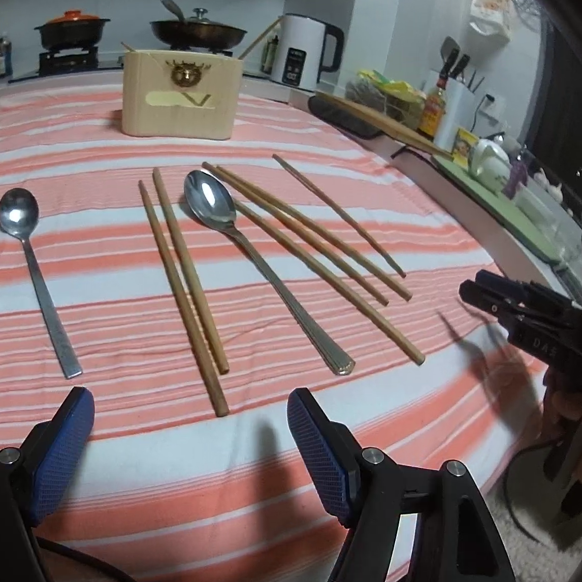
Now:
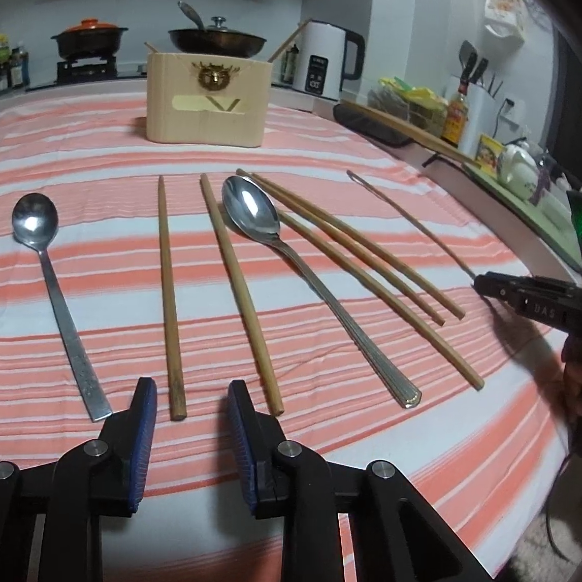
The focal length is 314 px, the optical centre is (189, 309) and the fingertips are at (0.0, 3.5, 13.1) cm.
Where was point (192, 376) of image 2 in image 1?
[149, 341]
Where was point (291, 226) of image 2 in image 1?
[246, 215]
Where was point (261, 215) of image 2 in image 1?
[218, 205]
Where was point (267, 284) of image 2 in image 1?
[218, 266]
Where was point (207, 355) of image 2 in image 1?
[163, 324]
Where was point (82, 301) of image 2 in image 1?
[60, 282]
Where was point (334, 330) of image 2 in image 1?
[276, 306]
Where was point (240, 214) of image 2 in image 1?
[199, 204]
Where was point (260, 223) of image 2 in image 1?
[217, 212]
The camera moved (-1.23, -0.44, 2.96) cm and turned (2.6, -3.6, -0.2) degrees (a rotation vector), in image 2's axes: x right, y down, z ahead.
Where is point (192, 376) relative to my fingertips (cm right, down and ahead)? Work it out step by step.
Match in image 1: (149, 341)
Lens distortion: small
Corrected for the turn = (149, 341) rotated by (-2.6, 3.6, 0.2) degrees = (169, 355)
Disparity in x = 169 − 192 = -23 px
Pixels from centre = 169 − 189 = -20 px
Depth = (focal length × move right − pixels from centre × move ahead) / disparity = (314 × (-1.23) − (-20) × 2.96) / (-23) = (-386.22 − (-59.2)) / (-23) = -327.02 / (-23) = 14.2 cm
Right of the camera = (x − centre x) × depth / focal length = (192 − 189) × 14.2 / 314 = 0.1 cm
Down from the camera = (y − centre y) × depth / focal length = (376 − 309) × 14.2 / 314 = 3.0 cm
Offset = (right, down, depth) − fingertips = (0.1, 3.0, 14.2) − (0.0, 3.5, 13.1) = (0.1, -0.5, 1.1) cm
Between the fingers? maybe
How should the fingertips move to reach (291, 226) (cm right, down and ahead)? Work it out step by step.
Match in image 1: (246, 215)
Lens distortion: too large to triangulate
Depth by eye ≈ 22.5 cm
Right of the camera ≈ 7.8 cm
Down from the camera ≈ -6.4 cm
Offset = (right, down, depth) − fingertips = (7.8, -6.4, 22.5) − (0.0, 3.5, 13.1) = (7.8, -9.9, 9.4) cm
Between the fingers? no
